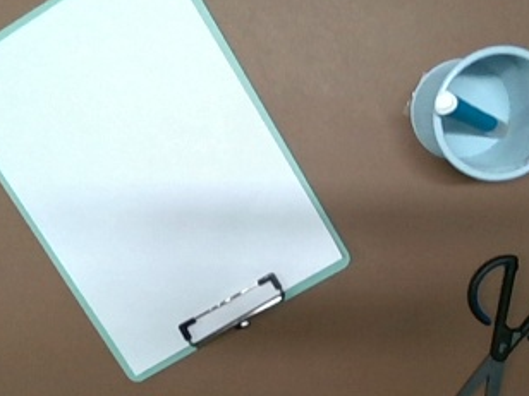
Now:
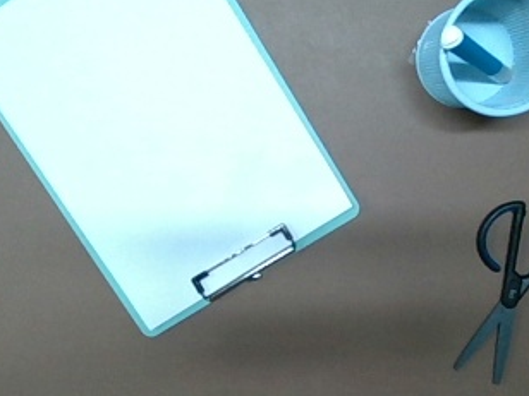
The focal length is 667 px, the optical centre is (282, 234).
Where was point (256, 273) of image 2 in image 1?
[244, 321]
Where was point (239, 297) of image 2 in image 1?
[227, 344]
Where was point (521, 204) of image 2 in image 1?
[513, 259]
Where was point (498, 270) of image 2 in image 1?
[489, 323]
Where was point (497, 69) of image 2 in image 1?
[492, 125]
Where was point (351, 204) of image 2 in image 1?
[341, 255]
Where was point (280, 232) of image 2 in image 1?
[269, 281]
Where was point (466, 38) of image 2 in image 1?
[460, 103]
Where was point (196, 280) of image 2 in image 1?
[183, 327]
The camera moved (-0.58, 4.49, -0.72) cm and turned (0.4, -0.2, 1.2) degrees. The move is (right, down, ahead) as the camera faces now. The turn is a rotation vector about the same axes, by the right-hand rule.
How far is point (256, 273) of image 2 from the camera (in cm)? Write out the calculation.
Match in image 1: (244, 321)
Lens distortion: small
Without the rotation = (244, 321) rotated by (-0.4, 0.2, -1.2) degrees = (248, 326)
Shift in y = 326 - 273 = 53 px
Pixels from centre = 326 - 234 = 92 px
Depth = (focal length * move down - pixels from centre * move ahead) / shift = (667 * 4.49 - 92 * (-0.72)) / 53 = (2994.83 - (-66.24)) / 53 = 3061.07 / 53 = 57.8 cm
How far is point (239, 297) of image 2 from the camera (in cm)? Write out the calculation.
Match in image 1: (227, 344)
Lens distortion: small
Without the rotation = (227, 344) rotated by (-0.4, 0.2, -1.2) degrees = (232, 350)
Shift in y = 350 - 297 = 53 px
Pixels from centre = 350 - 234 = 116 px
Depth = (focal length * move down - pixels from centre * move ahead) / shift = (667 * 4.49 - 116 * (-0.72)) / 53 = (2994.83 - (-83.52)) / 53 = 3078.35 / 53 = 58.1 cm
